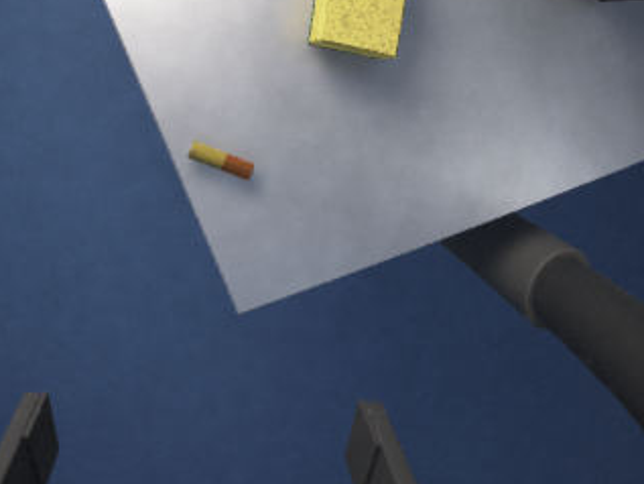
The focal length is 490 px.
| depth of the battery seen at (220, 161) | 36.1 cm. |
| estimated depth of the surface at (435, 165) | 41.5 cm. |
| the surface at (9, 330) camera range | 112.1 cm. |
